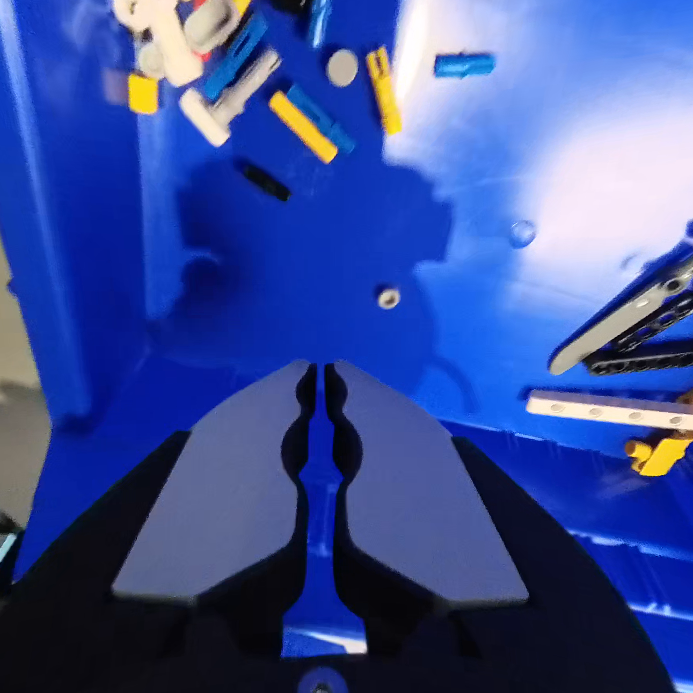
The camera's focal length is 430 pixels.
### Depth ordering question: point (208, 364) in front of the bin floor at (561, 73) relative to the camera?
no

### Not the pixel distance, the real one: how far is point (379, 557) from point (467, 177), in mm?
124 mm

### Range to point (182, 253), in mm?
163 mm

### Of point (280, 469) and point (93, 6), which has the smaller depth?
point (280, 469)

### Distance of point (342, 353) from the lens, in mm?
190 mm

### Range to point (379, 557), in mm?
66 mm

